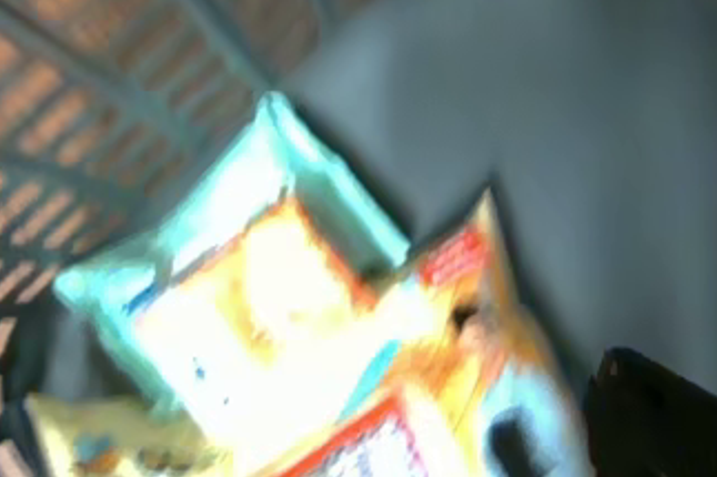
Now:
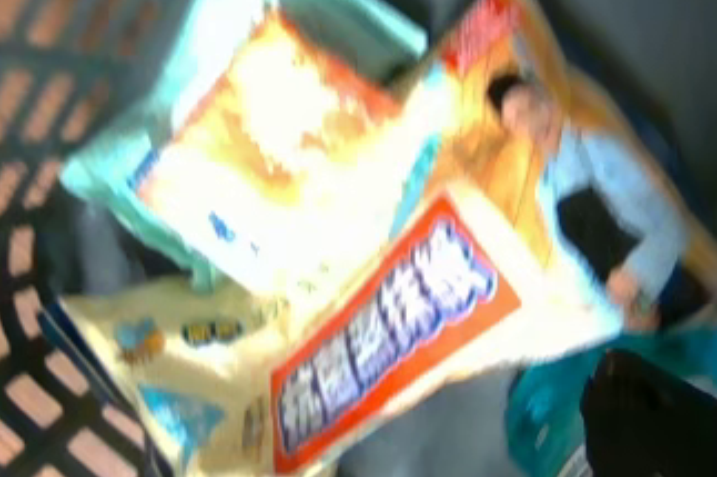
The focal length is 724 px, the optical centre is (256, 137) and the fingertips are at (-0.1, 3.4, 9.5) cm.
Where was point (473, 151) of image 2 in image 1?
[430, 362]
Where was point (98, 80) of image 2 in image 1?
[98, 201]
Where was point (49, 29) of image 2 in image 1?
[78, 151]
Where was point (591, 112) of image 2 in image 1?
[531, 352]
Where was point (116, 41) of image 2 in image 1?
[125, 171]
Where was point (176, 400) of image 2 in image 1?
out of view
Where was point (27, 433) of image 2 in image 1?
out of view
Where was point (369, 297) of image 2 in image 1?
[313, 468]
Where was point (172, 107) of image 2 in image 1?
[177, 250]
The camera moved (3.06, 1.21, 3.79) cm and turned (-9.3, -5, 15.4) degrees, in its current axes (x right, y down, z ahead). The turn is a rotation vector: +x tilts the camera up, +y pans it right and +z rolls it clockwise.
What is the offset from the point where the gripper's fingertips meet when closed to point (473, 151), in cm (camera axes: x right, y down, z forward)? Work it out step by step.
Same point in image 1: (430, 362)
Lens distortion: small
Without the rotation = (430, 362) rotated by (9.3, 5, -15.4) degrees = (530, 182)
Shift in x = 530 - 473 = 57 px
Pixels from centre = 530 - 256 = 274 px
Depth = (focal length * move right - pixels from centre * move ahead) / shift = (724 * 3.06 - 274 * 3.79) / 57 = (2215.44 - 1038.46) / 57 = 1176.98 / 57 = 20.6 cm
Right of the camera = (x - centre x) * depth / focal length = (473 - 256) * 20.6 / 724 = 6.2 cm
Down from the camera = (y - centre y) * depth / focal length = (151 - 137) * 20.6 / 724 = 0.4 cm
Offset = (right, down, depth) - fingertips = (6.2, 0.4, 20.6) - (-0.1, 3.4, 9.5) = (6.3, -3.0, 11.1) cm
Is that point where the fingertips would close? no
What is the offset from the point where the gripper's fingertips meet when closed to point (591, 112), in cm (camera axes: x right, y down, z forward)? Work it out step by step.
Same point in image 1: (531, 352)
Lens distortion: small
Without the rotation = (531, 352) rotated by (9.3, 5, -15.4) degrees = (630, 147)
Shift in x = 630 - 591 = 39 px
Pixels from centre = 630 - 256 = 374 px
Depth = (focal length * move right - pixels from centre * move ahead) / shift = (724 * 3.06 - 374 * 3.79) / 39 = (2215.44 - 1417.46) / 39 = 797.98 / 39 = 20.5 cm
Right of the camera = (x - centre x) * depth / focal length = (591 - 256) * 20.5 / 724 = 9.5 cm
Down from the camera = (y - centre y) * depth / focal length = (112 - 137) * 20.5 / 724 = -0.7 cm
Offset = (right, down, depth) - fingertips = (9.5, -0.7, 20.5) - (-0.1, 3.4, 9.5) = (9.6, -4.1, 11.0) cm
Is that point where the fingertips would close? no
